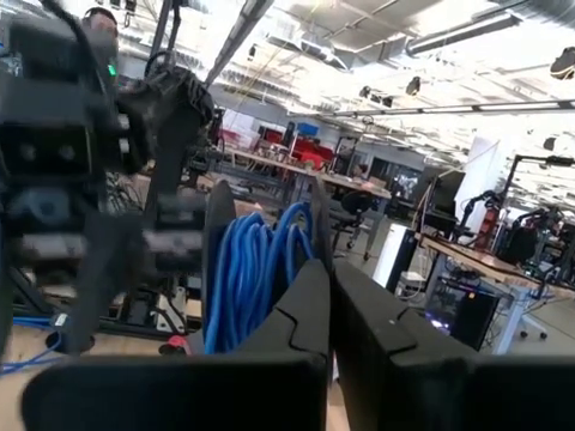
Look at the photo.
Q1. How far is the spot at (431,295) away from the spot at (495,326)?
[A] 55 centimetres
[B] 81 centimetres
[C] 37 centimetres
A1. A

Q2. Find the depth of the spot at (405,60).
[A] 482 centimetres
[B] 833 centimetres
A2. A

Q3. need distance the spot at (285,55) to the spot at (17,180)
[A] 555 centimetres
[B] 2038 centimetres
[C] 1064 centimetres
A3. A

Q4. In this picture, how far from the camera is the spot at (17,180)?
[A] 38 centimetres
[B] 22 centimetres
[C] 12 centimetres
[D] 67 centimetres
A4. B

